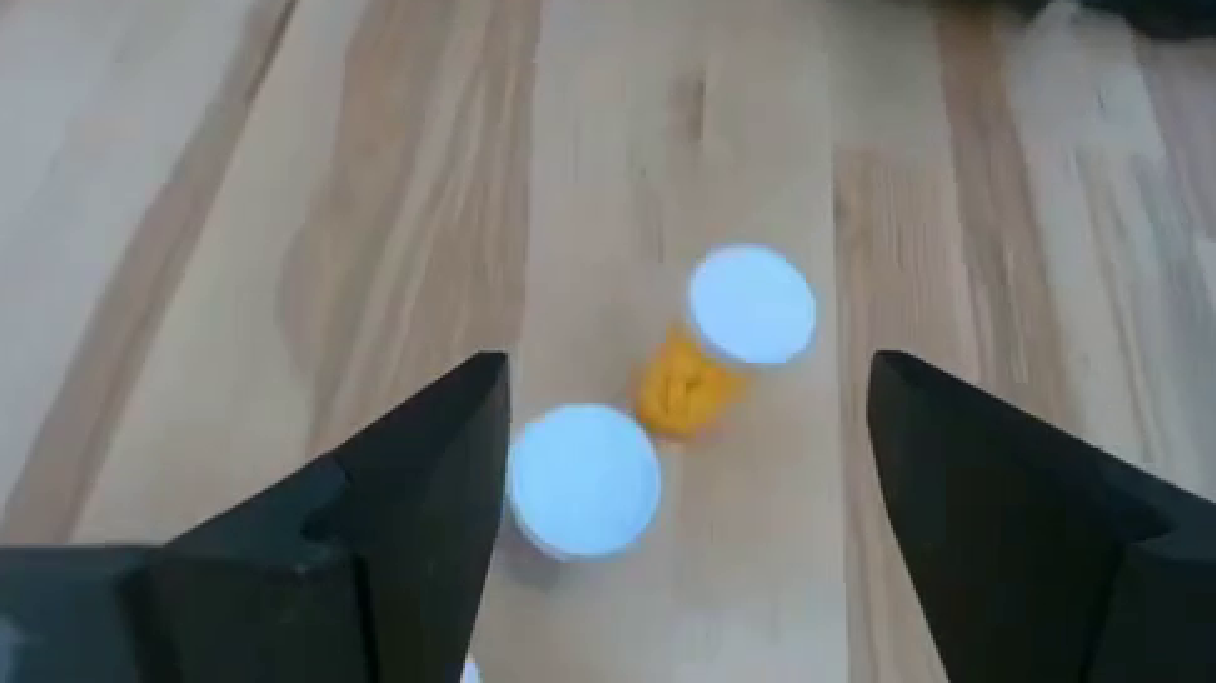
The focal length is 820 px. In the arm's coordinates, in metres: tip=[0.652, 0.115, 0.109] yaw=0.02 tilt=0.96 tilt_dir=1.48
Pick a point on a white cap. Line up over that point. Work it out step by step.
White cap: pixel (581, 459)
Where the gripper would land: (615, 465)
Error right in the picture ≈ -0.006 m
Error up in the picture ≈ 0.001 m
Picture right, in the arm's axes = (cos(yaw), sin(yaw)) = (cos(0.02), sin(0.02)) = (1.000, 0.020)
Picture up, in the arm's axes = (-sin(yaw), cos(yaw)) = (-0.020, 1.000)
Move = error right * picture right + error up * picture up = -0.006 * (1.000, 0.020) + 0.001 * (-0.020, 1.000) = (-0.006, 0.001) m
Target = tip + move = (0.652, 0.115) + (-0.006, 0.001) = (0.646, 0.116) m
Length of the move = sqrt((-0.006)^2 + 0.001^2) = 0.006 m
Lined up before the move (within 0.02 m)? 0.006 < 0.02, so yes
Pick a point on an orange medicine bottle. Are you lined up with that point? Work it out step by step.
Orange medicine bottle: pixel (744, 331)
Where the gripper would land: (615, 465)
Error right in the picture ≈ 0.026 m
Error up in the picture ≈ 0.027 m
Picture right, in the arm's axes = (cos(yaw), sin(yaw)) = (cos(0.02), sin(0.02)) = (1.000, 0.020)
Picture up, in the arm's axes = (-sin(yaw), cos(yaw)) = (-0.020, 1.000)
Move = error right * picture right + error up * picture up = 0.026 * (1.000, 0.020) + 0.027 * (-0.020, 1.000) = (0.025, 0.028) m
Target = tip + move = (0.652, 0.115) + (0.025, 0.028) = (0.677, 0.143) m
Length of the move = sqrt(0.025^2 + 0.028^2) = 0.038 m
Lined up (within 0.02 m)? 0.038 >= 0.02, so no
